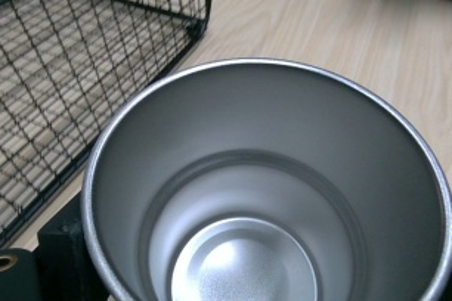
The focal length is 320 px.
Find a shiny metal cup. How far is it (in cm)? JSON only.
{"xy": [269, 220], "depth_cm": 11.2}
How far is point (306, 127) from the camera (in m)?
0.092
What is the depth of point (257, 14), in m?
0.324
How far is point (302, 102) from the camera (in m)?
0.087
